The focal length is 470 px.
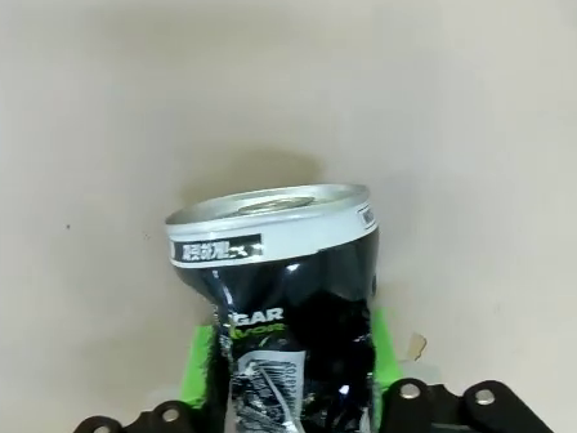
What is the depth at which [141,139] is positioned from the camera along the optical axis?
139mm

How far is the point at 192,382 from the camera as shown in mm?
115

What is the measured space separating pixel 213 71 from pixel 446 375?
141 mm

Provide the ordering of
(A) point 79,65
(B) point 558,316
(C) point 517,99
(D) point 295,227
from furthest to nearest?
(B) point 558,316
(C) point 517,99
(A) point 79,65
(D) point 295,227

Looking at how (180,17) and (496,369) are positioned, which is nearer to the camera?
(180,17)

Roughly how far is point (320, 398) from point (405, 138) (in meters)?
0.086

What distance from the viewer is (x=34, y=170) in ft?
0.445

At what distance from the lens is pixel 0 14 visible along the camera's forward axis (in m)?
0.123

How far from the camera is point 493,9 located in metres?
0.143

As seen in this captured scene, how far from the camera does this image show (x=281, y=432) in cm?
11.3

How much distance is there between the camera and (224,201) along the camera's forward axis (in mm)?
107

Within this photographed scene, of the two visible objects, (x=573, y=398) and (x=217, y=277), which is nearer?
(x=217, y=277)

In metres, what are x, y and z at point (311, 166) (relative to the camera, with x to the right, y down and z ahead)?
(0.007, -0.016, 0.147)

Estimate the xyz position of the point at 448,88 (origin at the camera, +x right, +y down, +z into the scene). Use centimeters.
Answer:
(5.4, -4.3, 14.7)

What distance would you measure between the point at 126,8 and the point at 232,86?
1.67 inches

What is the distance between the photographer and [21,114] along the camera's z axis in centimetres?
13.1

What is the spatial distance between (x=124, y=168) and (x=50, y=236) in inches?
1.37
